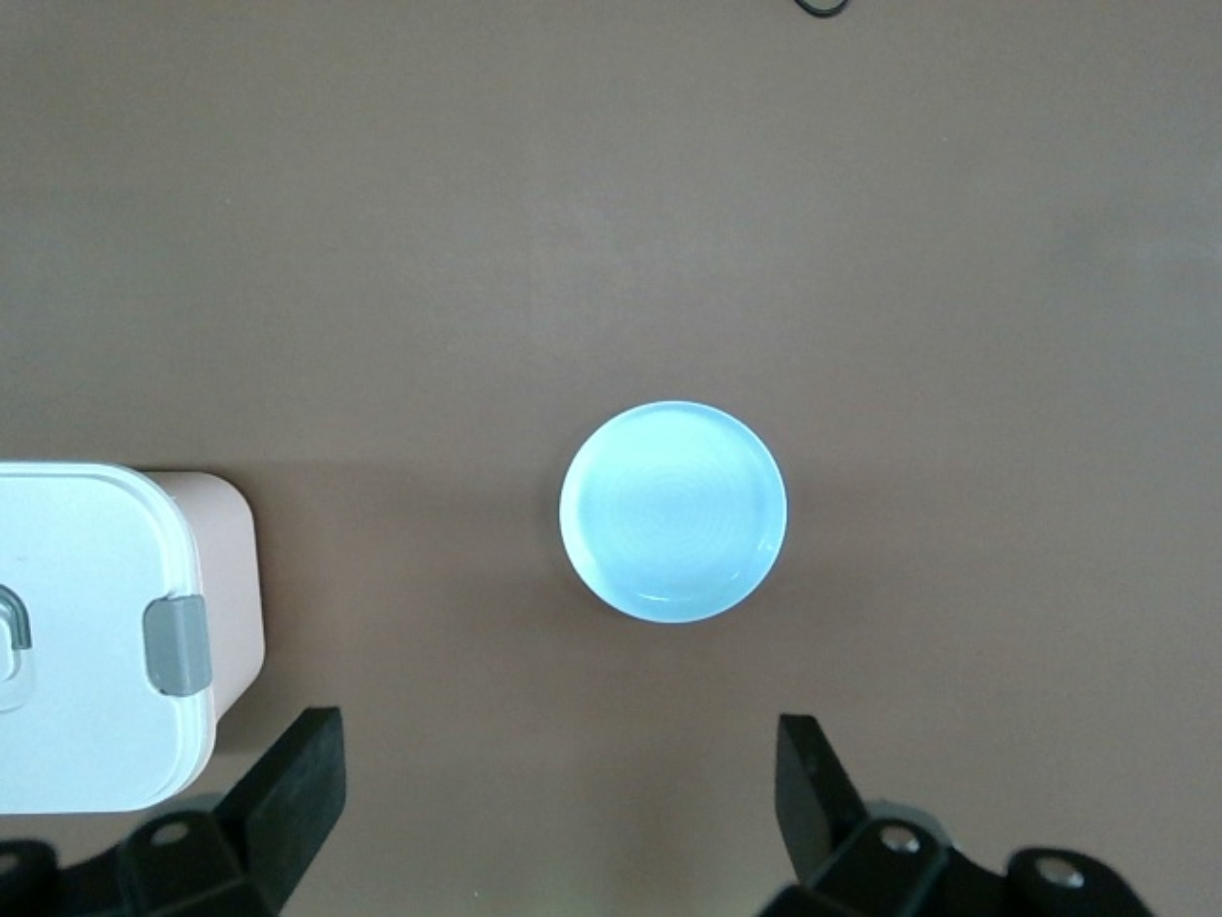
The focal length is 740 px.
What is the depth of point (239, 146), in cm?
59.0
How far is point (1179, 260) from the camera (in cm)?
58.8
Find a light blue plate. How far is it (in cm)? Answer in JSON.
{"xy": [673, 495], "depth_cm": 61.0}
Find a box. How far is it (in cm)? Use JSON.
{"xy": [128, 572], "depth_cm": 47.2}
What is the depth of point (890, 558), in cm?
62.2
